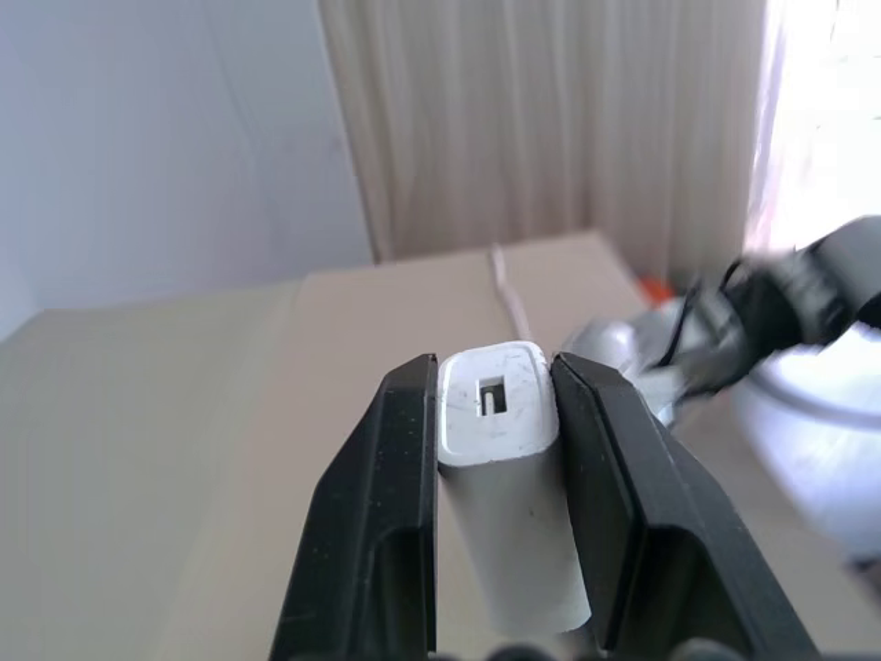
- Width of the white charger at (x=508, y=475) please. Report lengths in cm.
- 1.8 cm
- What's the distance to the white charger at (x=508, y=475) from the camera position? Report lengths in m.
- 0.082 m
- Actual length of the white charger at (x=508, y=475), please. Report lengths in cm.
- 5.4 cm
